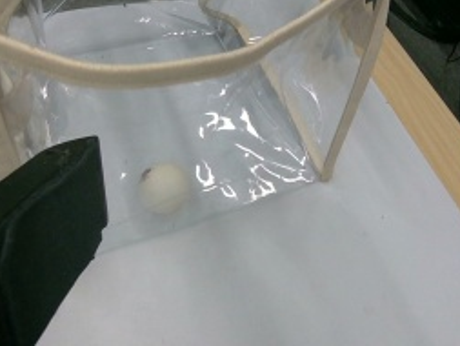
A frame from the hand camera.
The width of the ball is 3.6 cm.
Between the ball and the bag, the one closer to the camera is the bag.
